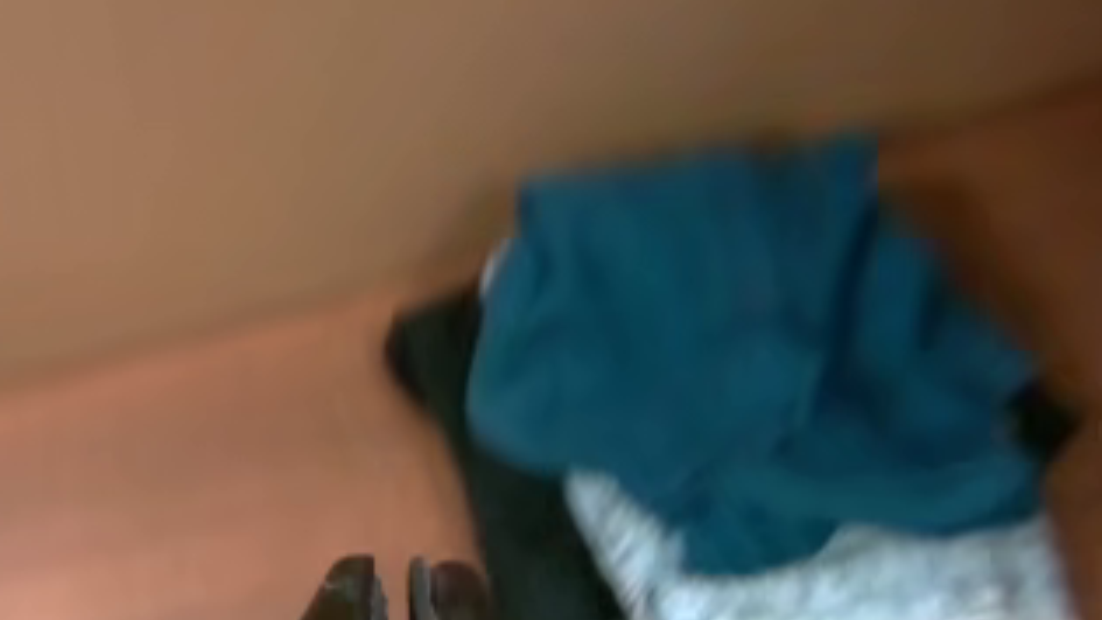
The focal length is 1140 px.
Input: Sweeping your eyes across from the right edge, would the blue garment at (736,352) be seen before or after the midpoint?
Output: before
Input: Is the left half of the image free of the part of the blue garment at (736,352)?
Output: yes
